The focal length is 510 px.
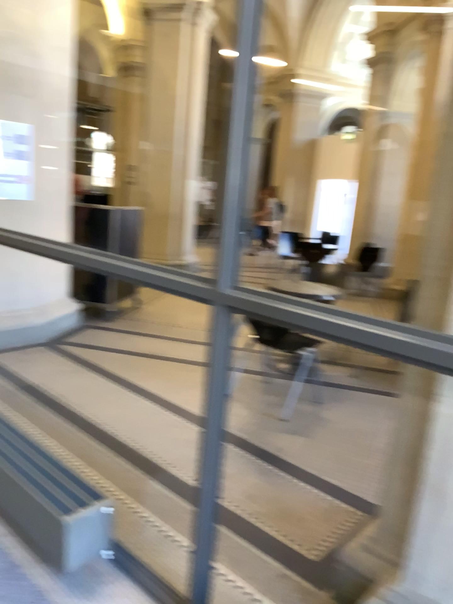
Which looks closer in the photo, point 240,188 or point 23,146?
point 240,188

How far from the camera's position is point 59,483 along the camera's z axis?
1.91m

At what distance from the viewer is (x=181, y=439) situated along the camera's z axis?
2.98m

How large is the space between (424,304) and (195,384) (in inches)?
92.7

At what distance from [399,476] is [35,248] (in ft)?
5.39

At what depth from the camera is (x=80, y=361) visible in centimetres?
412

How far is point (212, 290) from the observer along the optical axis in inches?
57.3

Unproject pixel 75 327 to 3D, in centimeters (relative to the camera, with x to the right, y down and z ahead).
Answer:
(-146, 27, 490)

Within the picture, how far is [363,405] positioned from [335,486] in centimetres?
112

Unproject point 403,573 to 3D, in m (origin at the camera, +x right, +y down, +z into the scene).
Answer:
(0.59, 0.91, 1.69)

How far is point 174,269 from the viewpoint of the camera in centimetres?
165

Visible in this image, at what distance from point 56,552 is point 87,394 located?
5.82 feet

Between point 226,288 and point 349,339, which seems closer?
point 349,339

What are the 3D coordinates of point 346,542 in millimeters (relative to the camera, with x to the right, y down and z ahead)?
(508, 1033, 2166)

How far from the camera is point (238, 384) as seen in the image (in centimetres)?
390

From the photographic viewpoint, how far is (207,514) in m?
1.56

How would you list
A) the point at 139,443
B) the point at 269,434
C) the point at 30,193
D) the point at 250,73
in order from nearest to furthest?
the point at 250,73, the point at 139,443, the point at 269,434, the point at 30,193

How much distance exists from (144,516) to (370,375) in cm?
259

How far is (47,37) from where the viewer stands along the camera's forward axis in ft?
13.8

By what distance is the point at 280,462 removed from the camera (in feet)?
9.21

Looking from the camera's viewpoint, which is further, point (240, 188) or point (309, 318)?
point (240, 188)

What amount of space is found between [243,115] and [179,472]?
190 cm

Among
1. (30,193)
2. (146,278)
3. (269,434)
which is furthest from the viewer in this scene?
(30,193)
